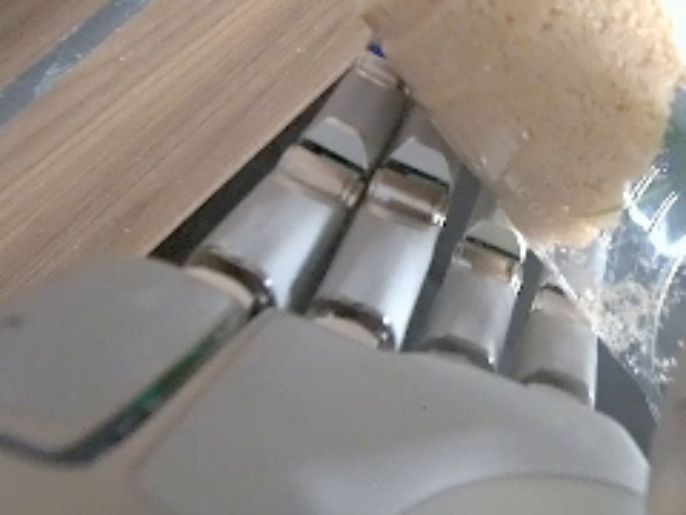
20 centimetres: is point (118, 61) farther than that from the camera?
yes

